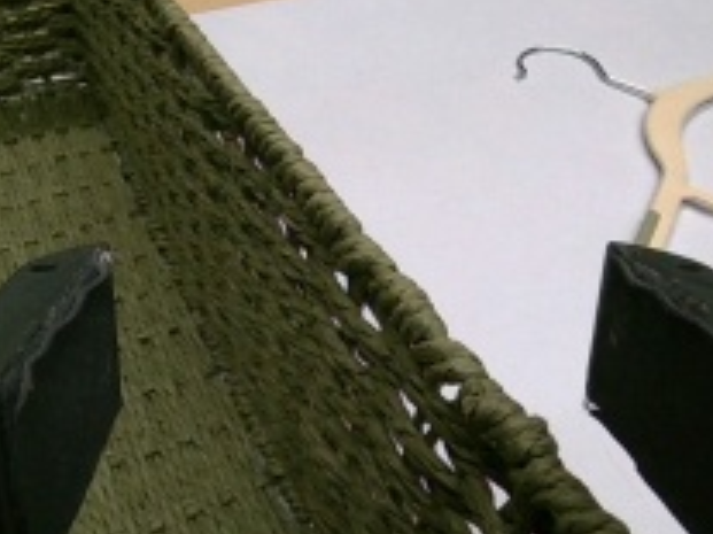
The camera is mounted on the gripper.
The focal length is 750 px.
Operator: What is the distance between the camera and the green woven basket at column 408, row 349? Report lengths in meters. Round it.
Robot: Around 0.13 metres
Operator: Who's farther from the camera here, the point at column 456, row 397 or the point at column 218, row 273?
Robot: The point at column 218, row 273
Operator: Please give distance of the point at column 170, row 428 from the green woven basket at column 408, row 349. Report lengths in meters. Round it.
Robot: Around 0.14 metres
